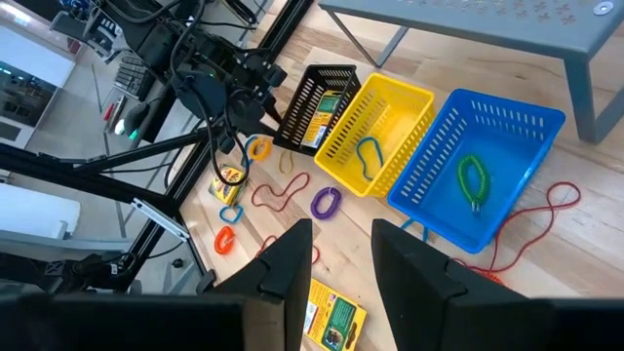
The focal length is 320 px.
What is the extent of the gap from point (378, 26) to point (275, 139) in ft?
0.889

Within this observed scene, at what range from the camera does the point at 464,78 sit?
42.0 centimetres

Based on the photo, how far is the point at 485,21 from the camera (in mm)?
252

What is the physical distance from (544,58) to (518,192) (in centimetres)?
18.8

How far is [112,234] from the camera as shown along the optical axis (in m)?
3.294

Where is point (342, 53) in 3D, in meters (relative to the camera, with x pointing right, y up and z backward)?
(0.057, 0.235, -0.599)

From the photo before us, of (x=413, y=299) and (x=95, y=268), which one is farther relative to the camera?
(x=95, y=268)

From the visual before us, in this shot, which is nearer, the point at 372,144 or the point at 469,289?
the point at 469,289

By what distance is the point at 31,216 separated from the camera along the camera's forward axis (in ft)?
11.200

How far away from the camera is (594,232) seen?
285 mm

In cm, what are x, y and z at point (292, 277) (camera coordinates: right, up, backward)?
(-0.4, -2.1, -6.5)

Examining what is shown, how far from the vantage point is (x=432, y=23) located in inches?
11.29

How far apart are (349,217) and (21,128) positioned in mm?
5443

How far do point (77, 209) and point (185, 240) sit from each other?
420.8 centimetres

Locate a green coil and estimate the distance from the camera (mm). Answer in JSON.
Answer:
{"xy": [473, 179], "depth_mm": 365}

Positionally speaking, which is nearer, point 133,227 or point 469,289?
point 469,289

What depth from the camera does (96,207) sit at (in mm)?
3900

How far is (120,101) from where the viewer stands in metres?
1.203
